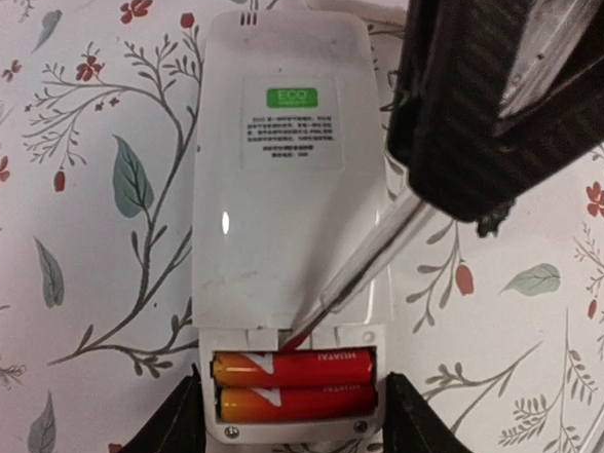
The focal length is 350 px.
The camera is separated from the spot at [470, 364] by 10.4 cm.
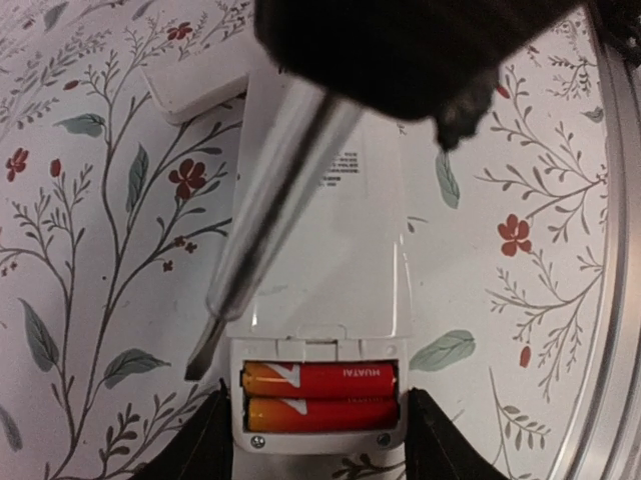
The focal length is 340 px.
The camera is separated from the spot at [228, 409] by 8.7 cm.
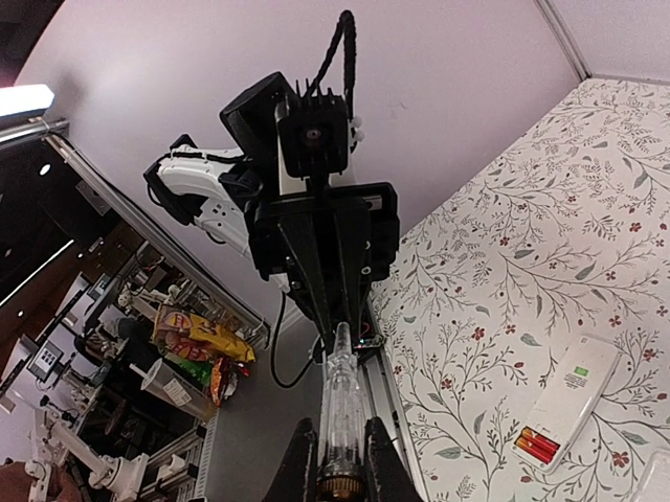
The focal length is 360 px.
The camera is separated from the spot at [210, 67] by 61.7 cm.
